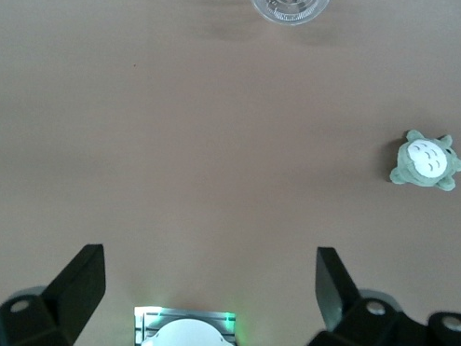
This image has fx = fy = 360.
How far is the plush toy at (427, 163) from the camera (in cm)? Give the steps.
Actual size ≈ 7.4 cm
Edge pixels: (424, 186), (431, 139)
Size in the image = sqrt((431 - 424)^2 + (186 - 139)^2) = 48 px
Distance from the camera = focal length * actual size / size in the image = 360 * 7.4 / 48 = 55.5 cm
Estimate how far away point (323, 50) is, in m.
0.562
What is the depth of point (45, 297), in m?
0.114
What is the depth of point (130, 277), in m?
0.675
